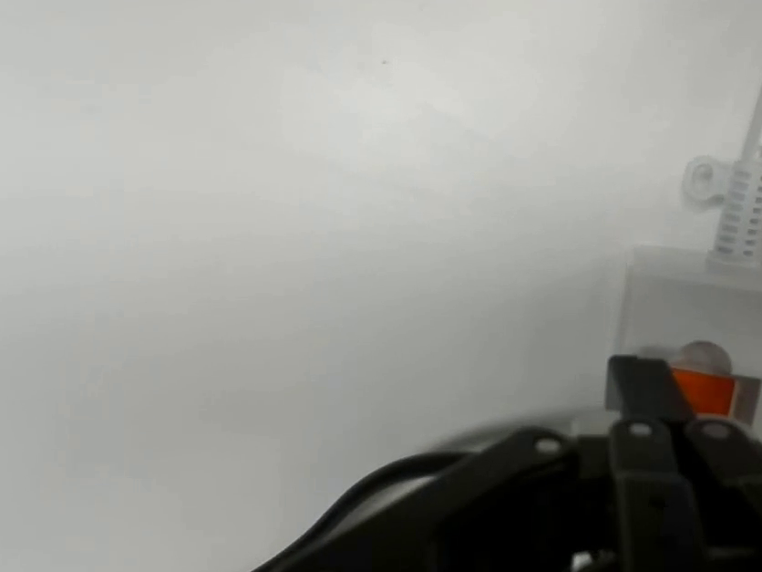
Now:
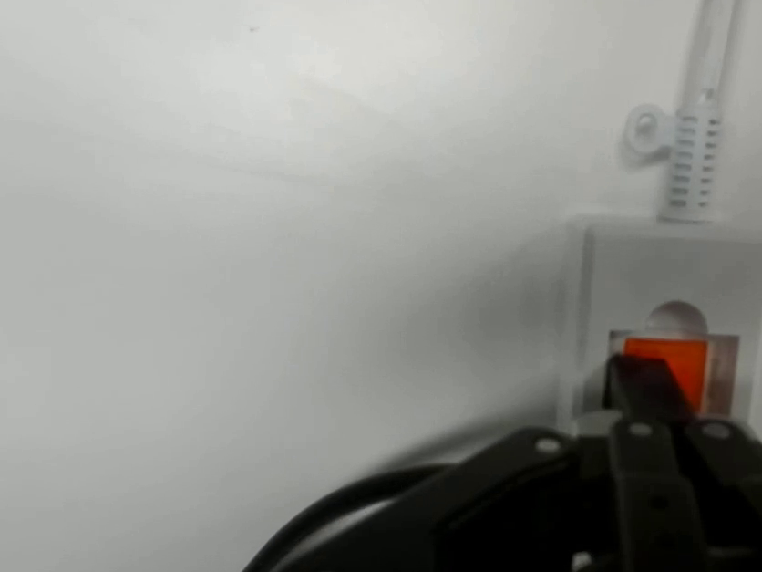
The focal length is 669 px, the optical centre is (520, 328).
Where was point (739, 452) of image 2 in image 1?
on the gripper
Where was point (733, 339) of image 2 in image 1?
[756, 382]
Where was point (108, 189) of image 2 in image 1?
[248, 191]
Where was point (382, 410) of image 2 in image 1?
[449, 399]
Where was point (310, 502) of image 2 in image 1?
[383, 468]
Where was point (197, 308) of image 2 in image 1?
[307, 295]
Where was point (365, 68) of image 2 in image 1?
[462, 104]
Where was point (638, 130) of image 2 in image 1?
[697, 177]
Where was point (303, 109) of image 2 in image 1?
[406, 136]
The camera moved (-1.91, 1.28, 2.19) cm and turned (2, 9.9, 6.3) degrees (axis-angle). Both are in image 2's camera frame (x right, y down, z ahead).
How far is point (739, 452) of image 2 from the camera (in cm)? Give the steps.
Same point in image 1: it moves with the camera, so can't triangulate
Estimated depth ~ 12.2 cm
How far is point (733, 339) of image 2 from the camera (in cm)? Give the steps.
Same point in image 1: (756, 382)
Lens distortion: small
Corrected for the turn = (756, 382) rotated by (-2, -9.9, -6.3) degrees = (638, 384)
Disparity in x = 638 - 733 = -95 px
Pixels from centre = 638 - 520 = 118 px
Depth = (focal length * move right - pixels from centre * move ahead) / disparity = (669 * (-1.91) - 118 * 2.19) / (-95) = (-1277.79 - 258.42) / (-95) = -1536.21 / (-95) = 16.2 cm
